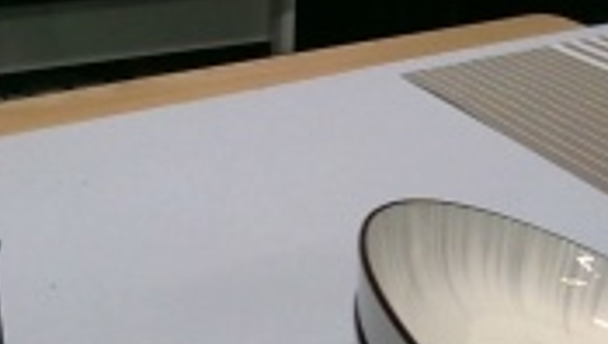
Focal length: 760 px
1. Quick one: depth of the spot at pixel [220, 196]? Use a full sentence.
The distance between the camera and the spot at pixel [220, 196] comes out to 0.391 meters.
2. Let me know the depth of the spot at pixel [366, 178]. Use a full sentence.
The camera is separated from the spot at pixel [366, 178] by 0.413 meters.
3. Tell me the distance between the camera and the spot at pixel [356, 126]. Use a full sentence.
The camera sees the spot at pixel [356, 126] at a depth of 0.472 meters.
4. Figure out the depth difference between the spot at pixel [133, 137] and the closer spot at pixel [126, 258]
Use a full sentence.
The depth offset of the spot at pixel [133, 137] relative to the spot at pixel [126, 258] is 0.109 meters.
